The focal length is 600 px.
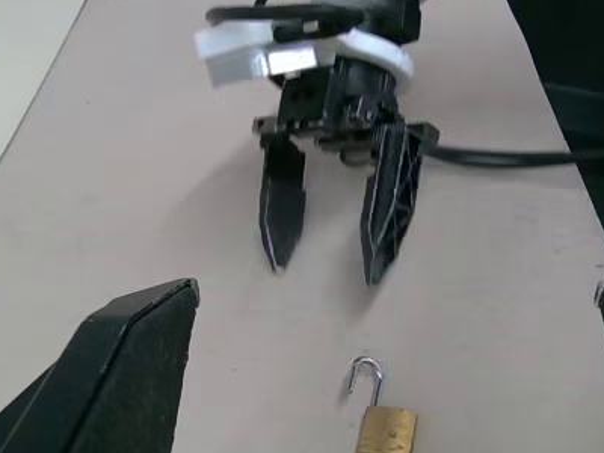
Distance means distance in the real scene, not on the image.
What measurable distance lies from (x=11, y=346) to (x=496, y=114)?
0.317 metres

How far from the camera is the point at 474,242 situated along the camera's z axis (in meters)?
0.320

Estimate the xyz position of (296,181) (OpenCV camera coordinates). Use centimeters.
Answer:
(-0.3, -2.5, 34.7)

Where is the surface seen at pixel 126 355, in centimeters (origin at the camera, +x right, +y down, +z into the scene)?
(-2.2, 1.6, 7.4)

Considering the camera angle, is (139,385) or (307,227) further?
(307,227)

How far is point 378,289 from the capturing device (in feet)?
0.990

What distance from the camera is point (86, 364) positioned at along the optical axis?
0.071m

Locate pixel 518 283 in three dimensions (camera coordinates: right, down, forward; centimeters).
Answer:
(11.1, 2.9, 29.9)

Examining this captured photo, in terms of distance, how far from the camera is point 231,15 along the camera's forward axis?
28.0cm

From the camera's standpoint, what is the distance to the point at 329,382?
26.7 centimetres

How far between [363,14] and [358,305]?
143 millimetres

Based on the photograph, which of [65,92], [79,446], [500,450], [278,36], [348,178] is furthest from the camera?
[65,92]

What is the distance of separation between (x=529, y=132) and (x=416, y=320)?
0.556 ft

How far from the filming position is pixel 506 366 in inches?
10.45

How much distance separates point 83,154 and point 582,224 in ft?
1.001

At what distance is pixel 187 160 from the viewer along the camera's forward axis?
15.01 inches

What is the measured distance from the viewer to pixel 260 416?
10.17 inches

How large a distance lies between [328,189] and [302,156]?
0.080 ft

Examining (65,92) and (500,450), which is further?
(65,92)

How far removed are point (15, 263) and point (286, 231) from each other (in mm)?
145

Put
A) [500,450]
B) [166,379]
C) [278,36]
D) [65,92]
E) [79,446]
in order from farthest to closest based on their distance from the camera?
[65,92], [278,36], [500,450], [166,379], [79,446]

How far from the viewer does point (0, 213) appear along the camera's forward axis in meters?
0.355
